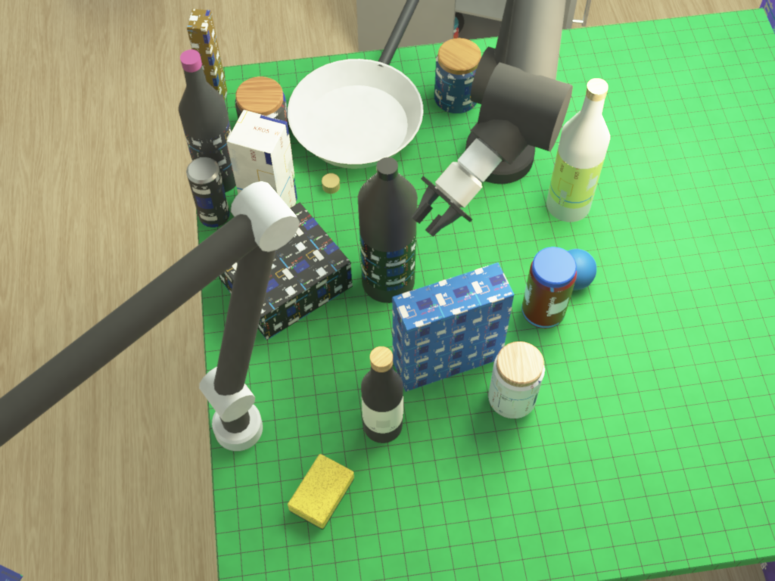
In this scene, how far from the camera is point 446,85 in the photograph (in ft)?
6.071

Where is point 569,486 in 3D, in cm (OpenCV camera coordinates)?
(26.9, 29.0, 155.5)

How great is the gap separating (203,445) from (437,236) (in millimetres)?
1053

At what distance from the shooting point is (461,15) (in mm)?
3241

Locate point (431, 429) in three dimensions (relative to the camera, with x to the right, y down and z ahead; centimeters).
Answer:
(6.8, 21.2, 160.2)

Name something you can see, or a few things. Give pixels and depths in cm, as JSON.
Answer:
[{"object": "bottle", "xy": [387, 232], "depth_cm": 153.5}, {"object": "can", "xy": [208, 191], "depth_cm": 169.9}]

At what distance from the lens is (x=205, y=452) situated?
255.0cm

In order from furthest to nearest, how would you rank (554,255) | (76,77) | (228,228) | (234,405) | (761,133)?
1. (76,77)
2. (761,133)
3. (554,255)
4. (234,405)
5. (228,228)

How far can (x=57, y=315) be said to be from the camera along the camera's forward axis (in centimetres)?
274.4

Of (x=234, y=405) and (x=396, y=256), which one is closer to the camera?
(x=234, y=405)

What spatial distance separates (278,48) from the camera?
3215 mm

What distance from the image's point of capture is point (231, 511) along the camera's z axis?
5.047 feet

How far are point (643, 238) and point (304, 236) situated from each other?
0.573 m

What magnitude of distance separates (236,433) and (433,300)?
1.181 ft

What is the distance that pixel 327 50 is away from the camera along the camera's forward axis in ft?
10.533

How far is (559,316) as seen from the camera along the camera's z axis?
5.445 ft

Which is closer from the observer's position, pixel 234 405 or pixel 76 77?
pixel 234 405

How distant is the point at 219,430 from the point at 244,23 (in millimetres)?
2007
